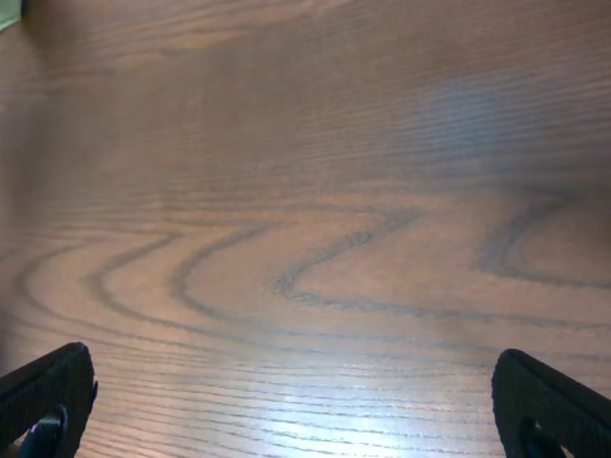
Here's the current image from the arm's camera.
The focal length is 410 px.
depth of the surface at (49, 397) roughly 3.0 in
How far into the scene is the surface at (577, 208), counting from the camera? roughly 9.4 in
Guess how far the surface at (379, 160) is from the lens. roughly 11.5 in
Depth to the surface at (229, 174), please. roughly 13.4 in
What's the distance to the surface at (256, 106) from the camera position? roughly 13.5 in
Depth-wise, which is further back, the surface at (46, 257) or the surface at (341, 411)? the surface at (46, 257)
